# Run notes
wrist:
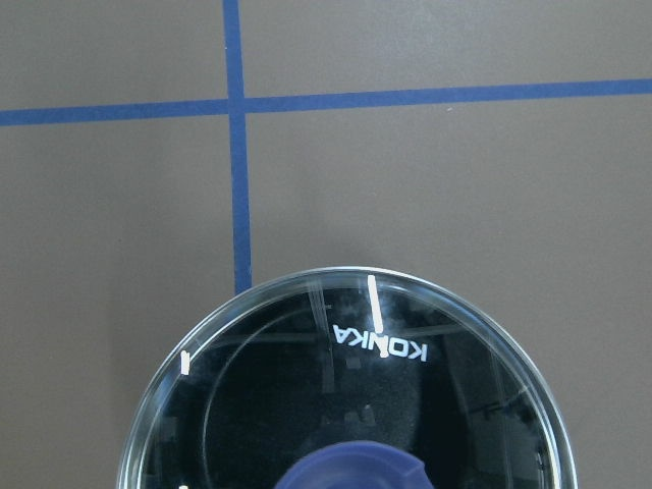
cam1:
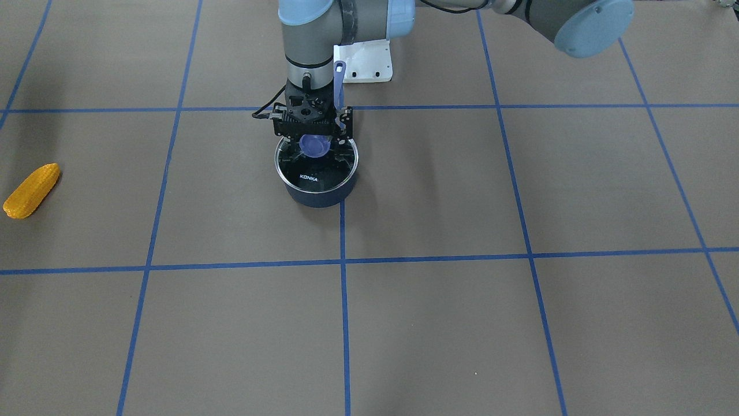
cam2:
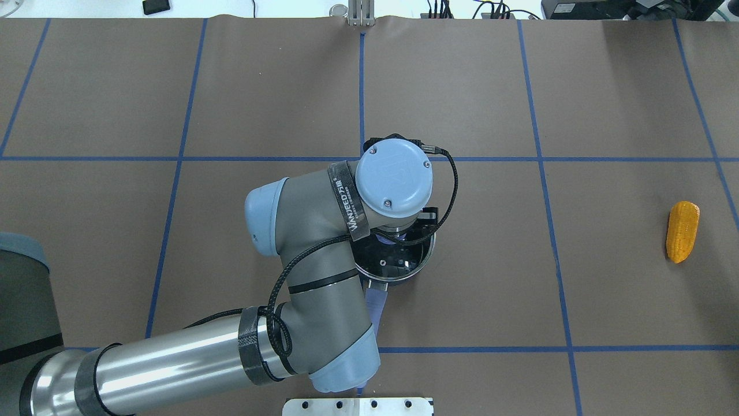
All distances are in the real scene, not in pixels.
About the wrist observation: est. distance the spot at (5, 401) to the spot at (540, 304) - 31.9 cm.
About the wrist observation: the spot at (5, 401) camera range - 27.1 cm.
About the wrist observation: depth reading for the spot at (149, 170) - 29.0 cm.
